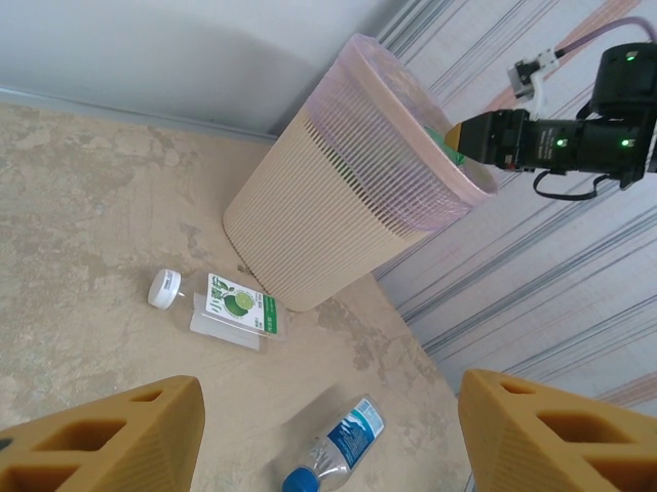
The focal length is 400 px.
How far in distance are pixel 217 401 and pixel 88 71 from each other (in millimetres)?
511

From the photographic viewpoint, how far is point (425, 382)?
0.702 m

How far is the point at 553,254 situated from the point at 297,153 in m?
0.513

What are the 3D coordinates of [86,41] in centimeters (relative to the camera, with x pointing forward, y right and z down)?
(54.7, -32.8, -27.9)

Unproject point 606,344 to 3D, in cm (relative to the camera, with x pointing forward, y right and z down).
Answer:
(67.6, 48.1, 17.4)

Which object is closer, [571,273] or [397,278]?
[571,273]

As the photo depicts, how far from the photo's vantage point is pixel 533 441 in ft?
0.203

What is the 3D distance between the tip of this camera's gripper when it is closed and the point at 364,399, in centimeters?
41.7

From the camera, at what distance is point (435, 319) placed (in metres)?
0.824

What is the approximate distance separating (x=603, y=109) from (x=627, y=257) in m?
0.359

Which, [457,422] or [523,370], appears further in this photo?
[523,370]

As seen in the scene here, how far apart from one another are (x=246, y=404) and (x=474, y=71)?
27.10 inches

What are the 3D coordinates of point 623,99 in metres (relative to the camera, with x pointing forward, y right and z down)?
(0.394, 0.298, -0.143)

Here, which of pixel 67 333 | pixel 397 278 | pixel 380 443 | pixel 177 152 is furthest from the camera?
pixel 397 278

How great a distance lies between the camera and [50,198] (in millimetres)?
415

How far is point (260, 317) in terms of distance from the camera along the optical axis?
462mm

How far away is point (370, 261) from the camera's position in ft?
1.636

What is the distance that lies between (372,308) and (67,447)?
680 millimetres

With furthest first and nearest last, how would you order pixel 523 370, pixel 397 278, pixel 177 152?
pixel 397 278 → pixel 523 370 → pixel 177 152

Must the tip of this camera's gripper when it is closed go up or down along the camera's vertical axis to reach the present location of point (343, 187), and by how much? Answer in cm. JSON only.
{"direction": "up", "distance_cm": 9.7}

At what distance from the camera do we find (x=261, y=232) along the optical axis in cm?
52.0

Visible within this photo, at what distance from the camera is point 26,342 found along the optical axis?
0.322m

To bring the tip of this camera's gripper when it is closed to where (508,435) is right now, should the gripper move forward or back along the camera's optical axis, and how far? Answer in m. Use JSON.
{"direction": "back", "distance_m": 0.024}

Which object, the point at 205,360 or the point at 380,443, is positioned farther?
the point at 380,443

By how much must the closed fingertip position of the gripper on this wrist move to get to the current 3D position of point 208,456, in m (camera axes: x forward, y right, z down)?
(0.274, -0.108, 0.163)

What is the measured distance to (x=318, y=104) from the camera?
17.60 inches

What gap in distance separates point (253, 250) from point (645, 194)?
0.622 m
